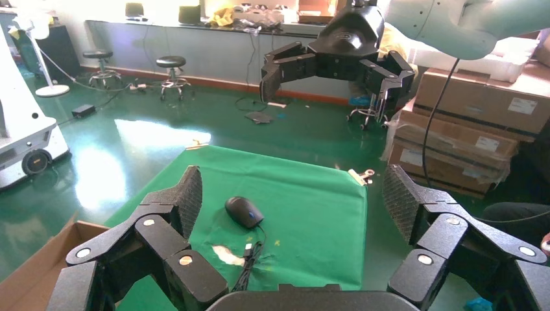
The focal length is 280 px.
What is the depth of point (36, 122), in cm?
226.4
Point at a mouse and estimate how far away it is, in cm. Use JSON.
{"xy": [244, 211], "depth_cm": 65.8}
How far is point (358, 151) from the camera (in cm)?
268.9
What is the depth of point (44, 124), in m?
2.313
